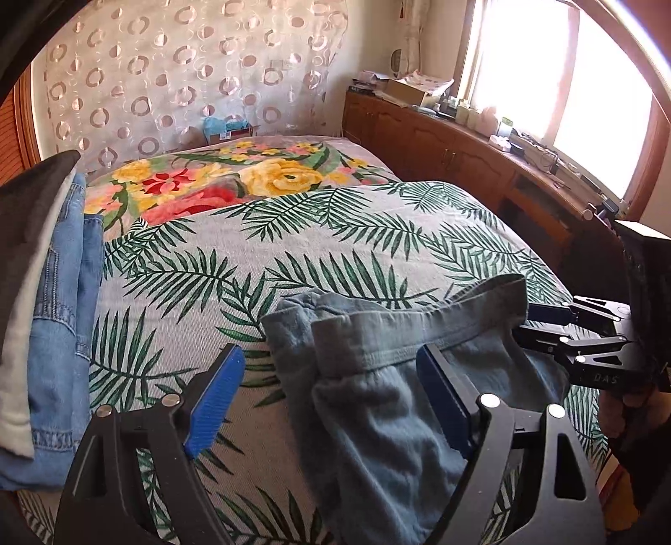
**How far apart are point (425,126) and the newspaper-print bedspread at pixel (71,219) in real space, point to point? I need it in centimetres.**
This photo doesn't show any newspaper-print bedspread.

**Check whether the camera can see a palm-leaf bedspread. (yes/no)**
Yes.

